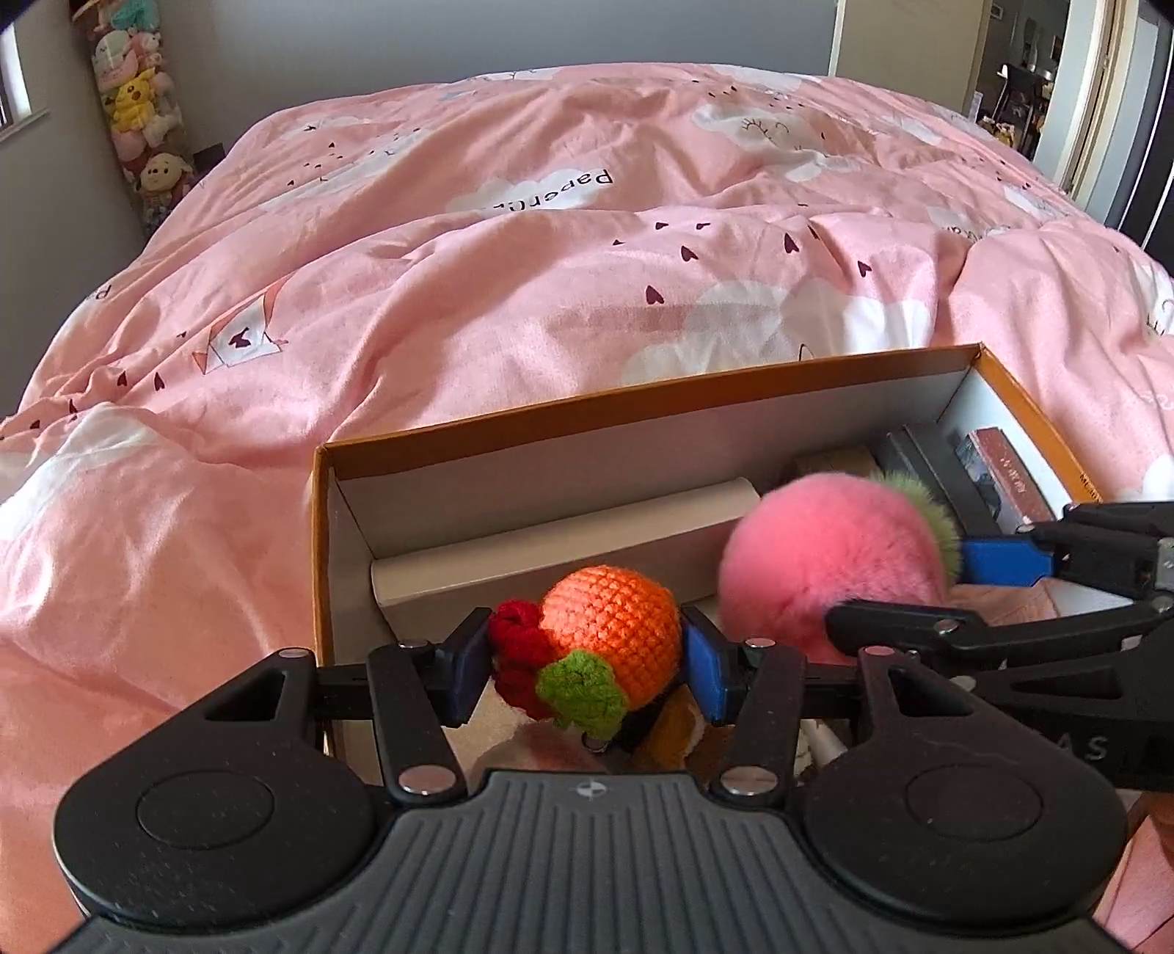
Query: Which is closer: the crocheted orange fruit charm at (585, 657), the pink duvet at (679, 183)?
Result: the crocheted orange fruit charm
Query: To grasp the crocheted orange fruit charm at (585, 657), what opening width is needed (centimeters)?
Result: 4.6 cm
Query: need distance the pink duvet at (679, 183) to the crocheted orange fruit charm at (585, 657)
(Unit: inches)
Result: 20.5 in
